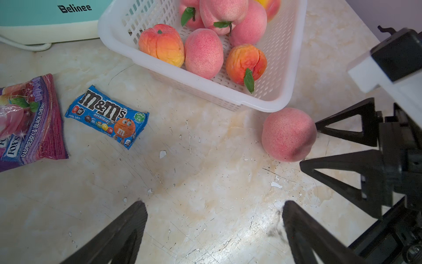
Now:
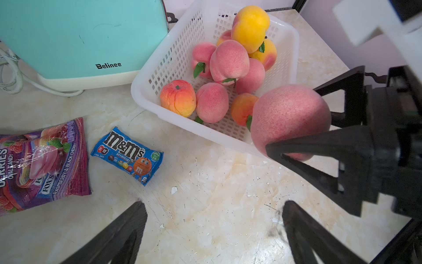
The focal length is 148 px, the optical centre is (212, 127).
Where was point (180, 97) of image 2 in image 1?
[163, 44]
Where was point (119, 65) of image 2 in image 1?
[89, 8]
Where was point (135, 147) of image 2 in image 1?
[115, 107]
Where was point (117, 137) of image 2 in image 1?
[94, 96]
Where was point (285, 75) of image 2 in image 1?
[291, 20]
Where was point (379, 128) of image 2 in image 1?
moved
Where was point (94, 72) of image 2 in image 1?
[59, 19]
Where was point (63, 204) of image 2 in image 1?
[37, 168]
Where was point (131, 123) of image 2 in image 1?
[112, 82]
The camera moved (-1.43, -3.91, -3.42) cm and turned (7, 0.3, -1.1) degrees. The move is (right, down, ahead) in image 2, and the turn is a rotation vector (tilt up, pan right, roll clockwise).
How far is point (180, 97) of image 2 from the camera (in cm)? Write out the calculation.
Match in image 1: (163, 44)
Lens distortion: small, but non-square pixels can throw off triangulation
Estimated depth ≈ 25.9 cm
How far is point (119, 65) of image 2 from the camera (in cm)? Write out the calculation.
Match in image 1: (89, 8)
Lens distortion: small, but non-square pixels can throw off triangulation
Estimated depth ≈ 29.4 cm
